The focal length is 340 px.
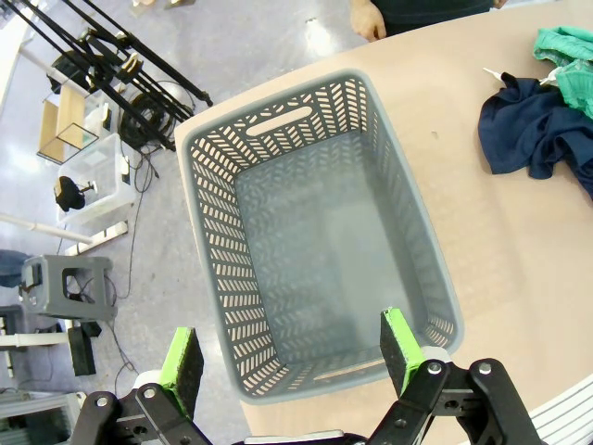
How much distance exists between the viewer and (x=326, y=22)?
152.2 cm

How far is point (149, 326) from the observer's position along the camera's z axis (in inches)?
57.71

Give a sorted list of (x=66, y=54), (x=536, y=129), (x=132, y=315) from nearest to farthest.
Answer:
(x=536, y=129)
(x=66, y=54)
(x=132, y=315)

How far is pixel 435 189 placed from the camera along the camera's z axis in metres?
0.410

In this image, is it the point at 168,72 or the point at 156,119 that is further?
the point at 156,119

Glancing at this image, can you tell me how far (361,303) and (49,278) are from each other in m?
1.437

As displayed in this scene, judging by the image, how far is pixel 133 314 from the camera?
1.504 m

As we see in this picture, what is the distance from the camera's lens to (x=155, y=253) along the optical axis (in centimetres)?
153.0

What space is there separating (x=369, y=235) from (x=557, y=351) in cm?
31.4

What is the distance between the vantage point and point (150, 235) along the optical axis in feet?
5.101

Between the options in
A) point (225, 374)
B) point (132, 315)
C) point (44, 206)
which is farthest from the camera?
point (44, 206)

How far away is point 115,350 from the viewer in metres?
1.500

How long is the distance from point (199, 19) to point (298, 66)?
33.30 inches

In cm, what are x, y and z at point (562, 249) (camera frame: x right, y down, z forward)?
(36.1, 3.3, 34.9)

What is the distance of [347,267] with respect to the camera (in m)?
0.416

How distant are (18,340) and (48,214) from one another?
1.051 meters

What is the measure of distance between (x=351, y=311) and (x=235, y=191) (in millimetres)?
230

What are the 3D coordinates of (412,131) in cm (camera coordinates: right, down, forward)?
(16.2, -13.0, 43.1)

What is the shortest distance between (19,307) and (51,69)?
1662mm

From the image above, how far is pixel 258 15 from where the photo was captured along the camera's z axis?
5.401 feet

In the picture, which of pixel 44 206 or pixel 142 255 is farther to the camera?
pixel 44 206

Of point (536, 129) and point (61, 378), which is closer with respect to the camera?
point (536, 129)

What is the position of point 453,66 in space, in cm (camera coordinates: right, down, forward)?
(24.2, -24.2, 43.2)
